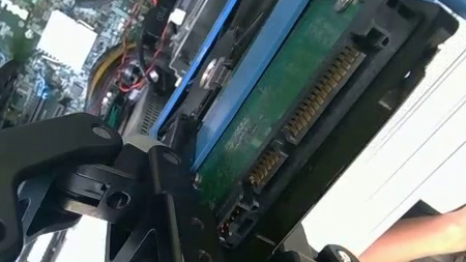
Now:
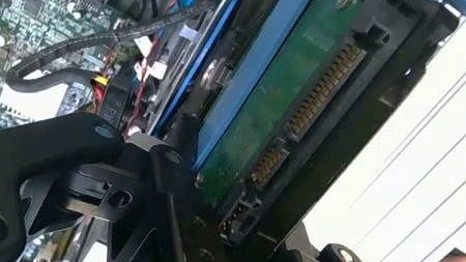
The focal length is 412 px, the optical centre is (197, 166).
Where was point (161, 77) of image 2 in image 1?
[180, 22]
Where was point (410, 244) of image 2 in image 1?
[387, 189]
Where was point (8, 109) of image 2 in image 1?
[45, 53]
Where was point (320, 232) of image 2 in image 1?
hidden
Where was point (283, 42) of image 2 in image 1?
on the gripper
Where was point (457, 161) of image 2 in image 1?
[427, 112]
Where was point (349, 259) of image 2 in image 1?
on the gripper
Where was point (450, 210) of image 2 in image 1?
[422, 158]
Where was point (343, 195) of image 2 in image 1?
hidden
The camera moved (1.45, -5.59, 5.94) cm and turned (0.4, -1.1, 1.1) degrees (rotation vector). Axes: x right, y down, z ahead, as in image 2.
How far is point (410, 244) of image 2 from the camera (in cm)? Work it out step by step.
Same point in image 1: (387, 189)
Lens distortion: small
Without the rotation = (387, 189) rotated by (-0.4, 1.1, -1.1) degrees = (397, 188)
Disparity in y = 188 - 244 = -56 px
Pixels from centre = 188 - 166 = 22 px
Depth = (focal length * move down - pixels from centre * move ahead) / disparity = (412 * (-5.59) - 22 * 5.94) / (-56) = (-2303.08 - 130.68) / (-56) = -2433.76 / (-56) = 43.5 cm
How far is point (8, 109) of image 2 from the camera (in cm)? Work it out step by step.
Same point in image 1: (45, 53)
Lens distortion: small
Without the rotation = (45, 53) rotated by (-0.4, 1.1, -1.1) degrees = (52, 60)
Disparity in y = 60 - 109 = -49 px
Pixels from centre = 60 - 166 = -106 px
Depth = (focal length * move down - pixels from centre * move ahead) / disparity = (412 * (-5.59) - (-106) * 5.94) / (-49) = (-2303.08 - (-629.64)) / (-49) = -1673.44 / (-49) = 34.2 cm
